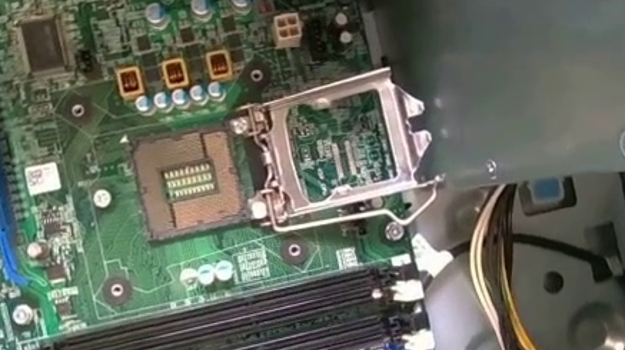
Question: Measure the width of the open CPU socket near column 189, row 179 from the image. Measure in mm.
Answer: Roughly 40 mm.

